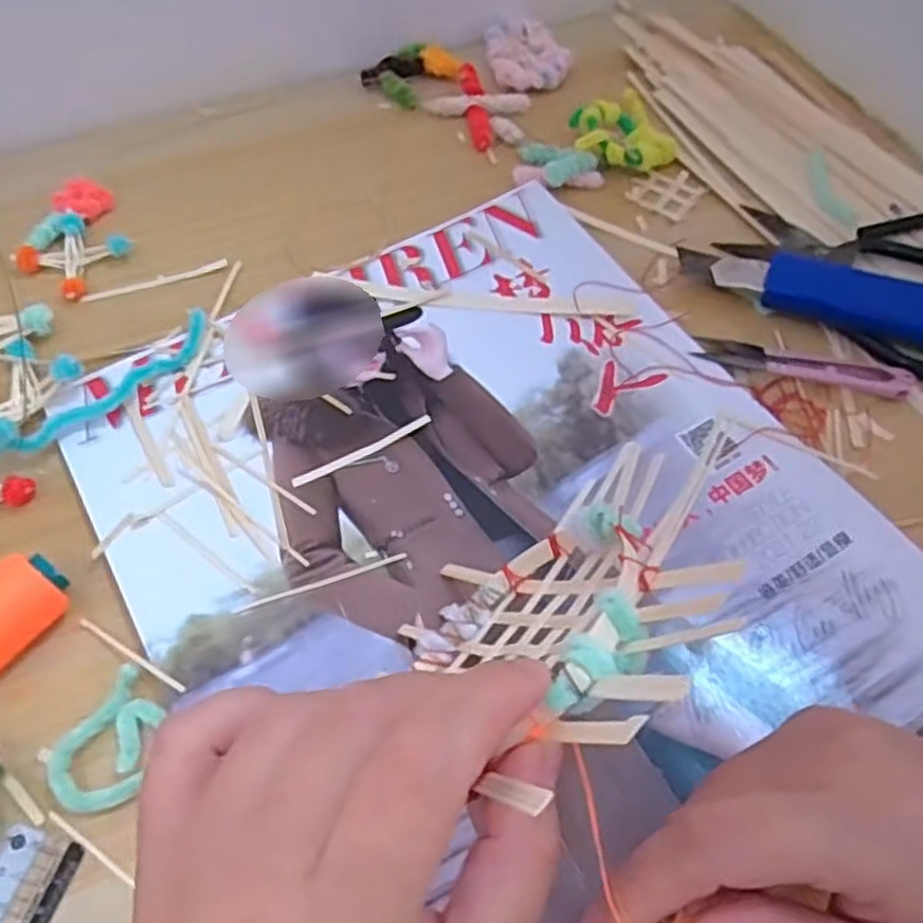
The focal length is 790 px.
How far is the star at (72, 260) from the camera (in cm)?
42.6
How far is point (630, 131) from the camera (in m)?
0.457
